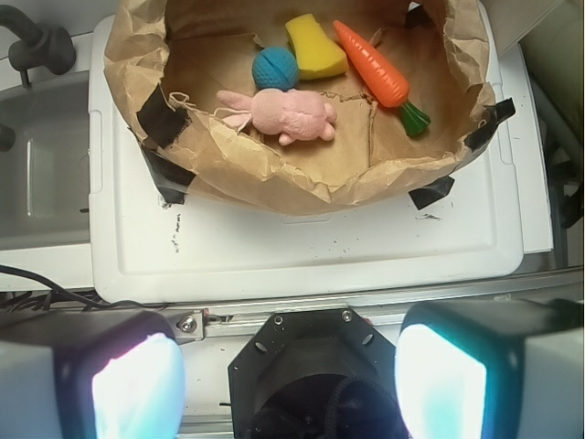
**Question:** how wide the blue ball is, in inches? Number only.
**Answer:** 1.6

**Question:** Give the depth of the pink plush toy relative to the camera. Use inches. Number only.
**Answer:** 9.9

